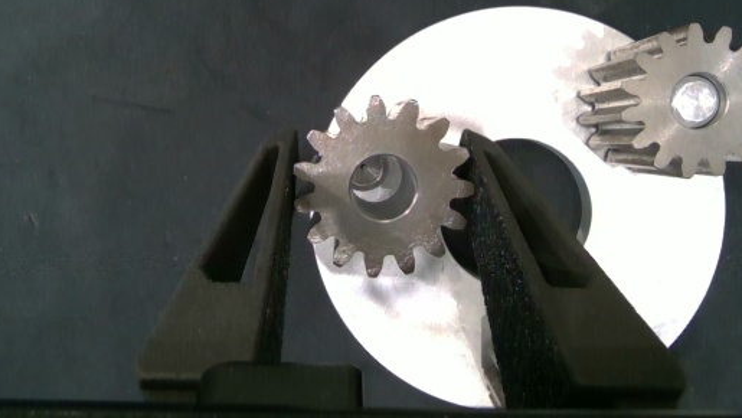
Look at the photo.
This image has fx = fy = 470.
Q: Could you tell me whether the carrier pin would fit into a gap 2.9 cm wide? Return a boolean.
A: true
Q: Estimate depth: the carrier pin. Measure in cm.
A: 13.0 cm
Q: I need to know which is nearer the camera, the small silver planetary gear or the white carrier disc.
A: the small silver planetary gear
